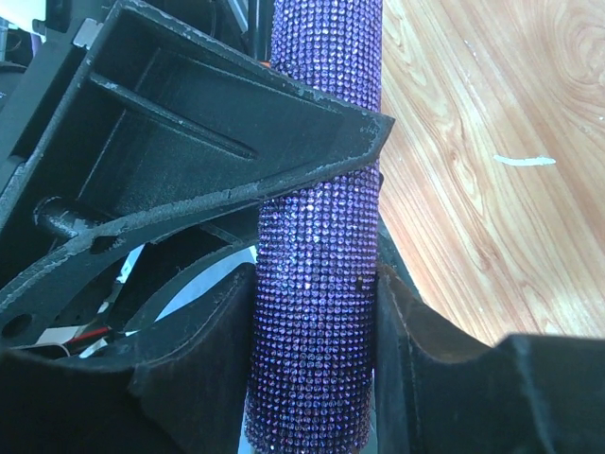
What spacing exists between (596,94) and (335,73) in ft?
0.562

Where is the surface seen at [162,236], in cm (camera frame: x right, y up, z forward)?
(-3.8, -0.3, 11.3)

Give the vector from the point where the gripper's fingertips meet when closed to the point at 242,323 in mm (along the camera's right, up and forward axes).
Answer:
(-19, -9, -38)

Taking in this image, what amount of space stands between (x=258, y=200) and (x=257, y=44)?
293mm

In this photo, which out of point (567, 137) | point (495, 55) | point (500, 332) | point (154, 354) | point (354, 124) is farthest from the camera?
point (500, 332)

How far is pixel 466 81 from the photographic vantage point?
0.250 m

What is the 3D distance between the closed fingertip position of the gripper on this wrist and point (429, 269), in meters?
0.168

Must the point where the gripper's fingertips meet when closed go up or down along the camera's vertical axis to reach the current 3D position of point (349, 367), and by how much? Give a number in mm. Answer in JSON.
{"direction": "down", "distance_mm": 20}

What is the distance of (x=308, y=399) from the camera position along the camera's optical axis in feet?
0.349

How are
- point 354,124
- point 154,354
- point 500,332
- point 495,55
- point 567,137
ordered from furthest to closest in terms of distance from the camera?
point 500,332 → point 495,55 → point 567,137 → point 354,124 → point 154,354

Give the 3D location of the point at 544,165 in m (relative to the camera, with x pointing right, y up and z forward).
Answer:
(0.139, 0.036, 0.224)

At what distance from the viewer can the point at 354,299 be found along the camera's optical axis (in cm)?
11.1

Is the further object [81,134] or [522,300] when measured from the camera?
[522,300]

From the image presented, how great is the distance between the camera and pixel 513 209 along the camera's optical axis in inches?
9.45

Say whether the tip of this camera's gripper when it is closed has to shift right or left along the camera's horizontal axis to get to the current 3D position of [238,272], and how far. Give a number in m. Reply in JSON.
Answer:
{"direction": "left", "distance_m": 0.022}

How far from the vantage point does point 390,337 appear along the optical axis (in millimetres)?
80

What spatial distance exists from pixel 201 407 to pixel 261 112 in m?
0.072

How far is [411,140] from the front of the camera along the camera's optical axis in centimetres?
28.5

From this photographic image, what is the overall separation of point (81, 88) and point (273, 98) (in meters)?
0.050

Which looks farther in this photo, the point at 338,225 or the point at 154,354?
the point at 338,225

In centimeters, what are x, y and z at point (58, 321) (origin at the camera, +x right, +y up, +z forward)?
(-7.3, -2.8, 12.5)

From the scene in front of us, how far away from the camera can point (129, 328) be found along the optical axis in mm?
162

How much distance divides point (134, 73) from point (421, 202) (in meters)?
0.218

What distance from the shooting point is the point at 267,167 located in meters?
0.107

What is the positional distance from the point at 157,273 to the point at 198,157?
0.060 m

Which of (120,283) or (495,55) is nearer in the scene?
(120,283)

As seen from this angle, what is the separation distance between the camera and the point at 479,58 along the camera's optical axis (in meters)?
0.242
